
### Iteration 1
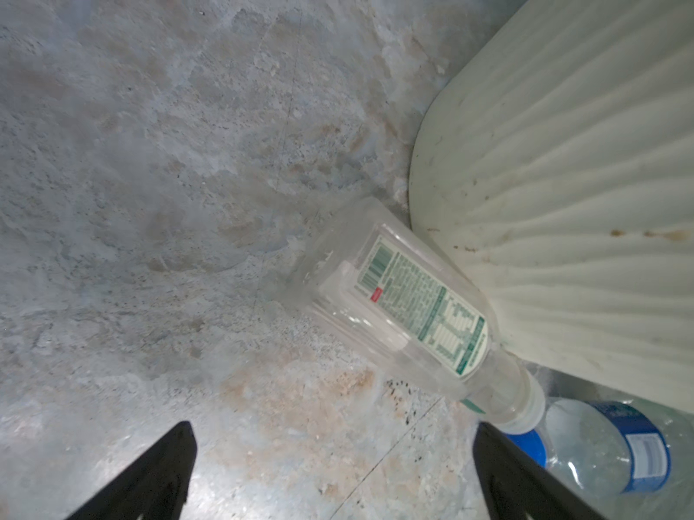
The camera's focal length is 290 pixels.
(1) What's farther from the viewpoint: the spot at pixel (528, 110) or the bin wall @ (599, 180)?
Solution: spot at pixel (528, 110)
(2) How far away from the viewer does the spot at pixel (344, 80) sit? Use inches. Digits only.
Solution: 7.6
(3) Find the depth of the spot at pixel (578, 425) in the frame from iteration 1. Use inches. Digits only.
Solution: 7.9

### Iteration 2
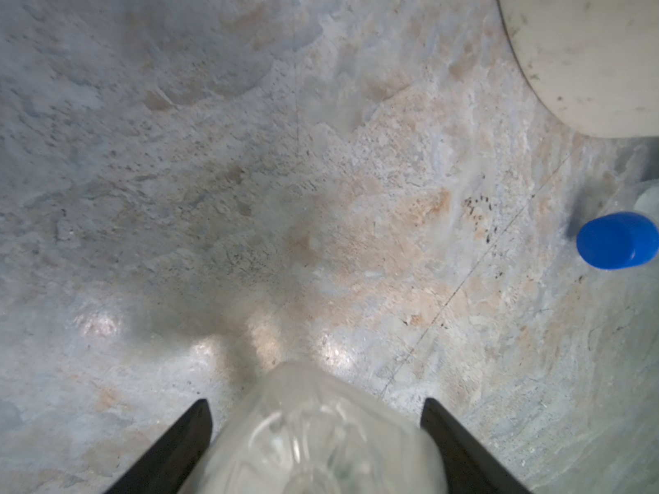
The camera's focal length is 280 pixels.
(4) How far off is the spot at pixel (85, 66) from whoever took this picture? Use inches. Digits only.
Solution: 3.5
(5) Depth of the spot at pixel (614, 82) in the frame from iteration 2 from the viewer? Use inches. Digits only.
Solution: 5.0
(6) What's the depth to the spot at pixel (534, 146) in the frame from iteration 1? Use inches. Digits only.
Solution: 4.6
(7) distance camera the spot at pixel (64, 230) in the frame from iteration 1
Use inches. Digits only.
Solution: 5.1
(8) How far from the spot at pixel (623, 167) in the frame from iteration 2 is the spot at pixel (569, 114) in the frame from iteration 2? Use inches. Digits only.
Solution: 3.2
